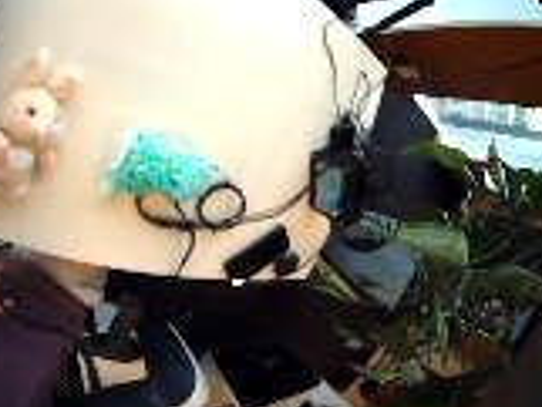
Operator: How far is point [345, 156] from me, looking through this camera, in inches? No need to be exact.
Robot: 19 inches.
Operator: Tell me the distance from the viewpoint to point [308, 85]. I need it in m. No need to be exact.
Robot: 0.45 metres.
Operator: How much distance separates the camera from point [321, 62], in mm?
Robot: 451 millimetres.
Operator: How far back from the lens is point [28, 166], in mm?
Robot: 205 millimetres.
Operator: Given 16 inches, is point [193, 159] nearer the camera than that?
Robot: Yes.
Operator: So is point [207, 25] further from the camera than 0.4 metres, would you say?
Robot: No.
